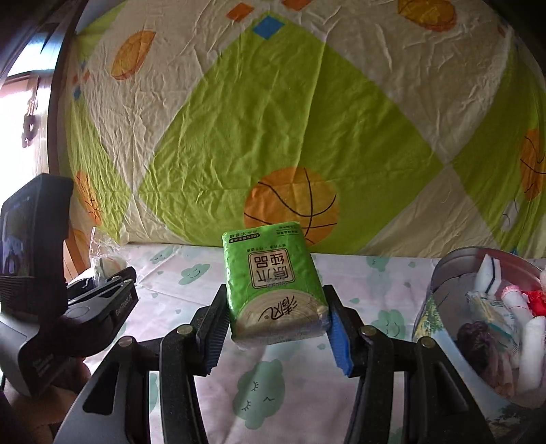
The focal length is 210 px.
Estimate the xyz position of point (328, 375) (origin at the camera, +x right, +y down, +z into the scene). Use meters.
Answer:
(0.048, 0.127, 0.154)

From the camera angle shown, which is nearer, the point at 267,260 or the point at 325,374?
the point at 267,260

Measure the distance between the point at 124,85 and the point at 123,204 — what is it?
0.877ft

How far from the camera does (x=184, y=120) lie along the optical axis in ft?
0.903

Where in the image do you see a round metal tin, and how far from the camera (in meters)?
(440, 273), 0.201 meters

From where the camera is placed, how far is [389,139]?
9.06 inches

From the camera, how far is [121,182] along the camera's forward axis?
0.354 m

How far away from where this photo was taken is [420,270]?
0.907 feet

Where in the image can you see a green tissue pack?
[273,283]

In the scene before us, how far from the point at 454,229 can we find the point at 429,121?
0.199 meters

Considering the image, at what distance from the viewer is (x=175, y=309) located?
0.247m

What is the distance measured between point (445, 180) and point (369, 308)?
234 mm

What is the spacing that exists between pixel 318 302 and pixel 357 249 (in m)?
0.271

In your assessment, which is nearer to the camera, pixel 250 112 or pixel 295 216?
pixel 250 112

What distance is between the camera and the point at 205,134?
28.0cm

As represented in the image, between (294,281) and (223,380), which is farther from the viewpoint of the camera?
(223,380)

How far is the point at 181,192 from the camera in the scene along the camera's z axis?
33.4cm

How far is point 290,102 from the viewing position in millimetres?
237

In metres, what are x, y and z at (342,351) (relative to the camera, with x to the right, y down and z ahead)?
(0.027, 0.046, 0.072)
